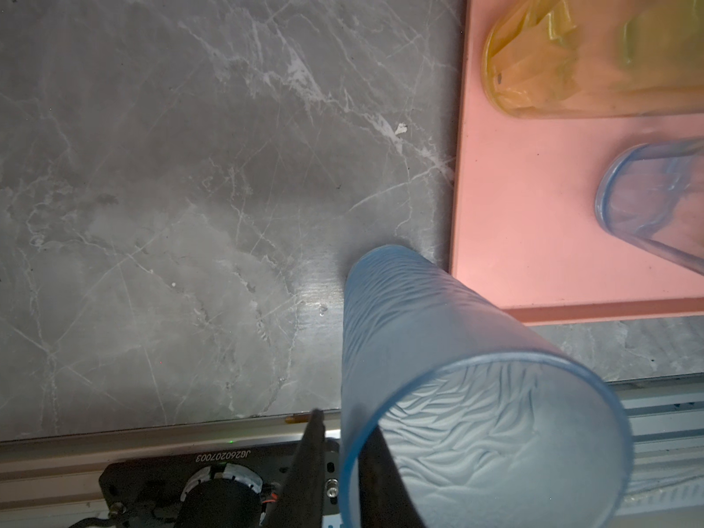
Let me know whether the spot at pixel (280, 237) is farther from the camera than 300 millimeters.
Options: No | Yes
No
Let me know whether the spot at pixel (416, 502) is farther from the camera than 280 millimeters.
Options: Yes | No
No
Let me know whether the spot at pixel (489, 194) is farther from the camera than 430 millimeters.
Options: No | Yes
No
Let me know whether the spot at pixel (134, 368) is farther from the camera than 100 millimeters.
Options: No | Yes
Yes
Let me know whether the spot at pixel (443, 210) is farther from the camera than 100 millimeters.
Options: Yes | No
Yes
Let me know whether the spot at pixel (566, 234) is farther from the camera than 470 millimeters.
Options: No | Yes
No
